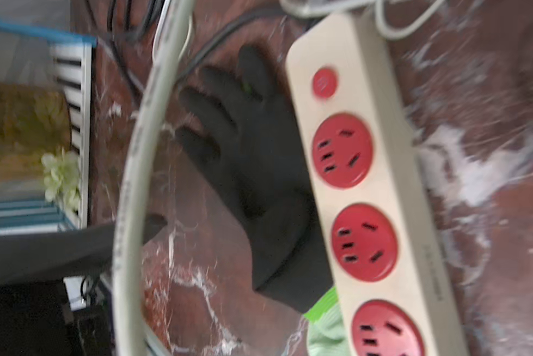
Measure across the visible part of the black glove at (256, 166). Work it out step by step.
Real size ≈ 18.3 cm
Edge pixels: (206, 67), (322, 294)
Size in the image = √((322 − 206)² + (294 − 67)²) = 255 px
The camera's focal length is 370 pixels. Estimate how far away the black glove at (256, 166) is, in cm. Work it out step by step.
Depth = focal length × real size ÷ size in the image = 370 × 18.3 ÷ 255 = 26.6 cm
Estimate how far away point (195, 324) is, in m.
0.37
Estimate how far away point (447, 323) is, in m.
0.17
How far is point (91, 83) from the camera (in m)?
0.57
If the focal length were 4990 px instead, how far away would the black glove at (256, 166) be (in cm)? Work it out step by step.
Depth = focal length × real size ÷ size in the image = 4990 × 18.3 ÷ 255 = 358.1 cm
